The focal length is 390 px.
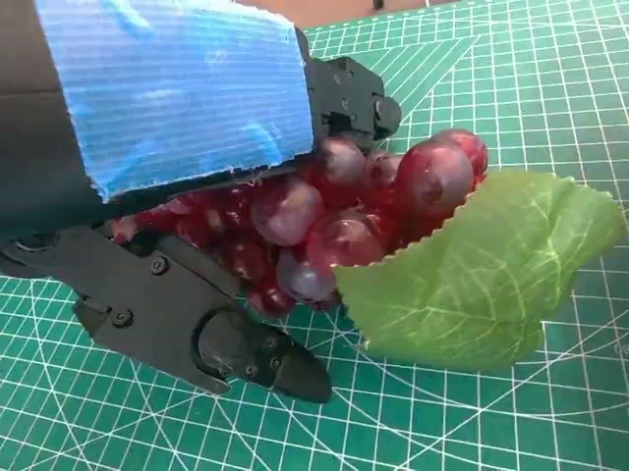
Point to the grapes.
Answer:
(333, 210)

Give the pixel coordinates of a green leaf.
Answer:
[472, 274]

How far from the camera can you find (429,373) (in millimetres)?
124

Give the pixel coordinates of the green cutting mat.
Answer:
(492,78)
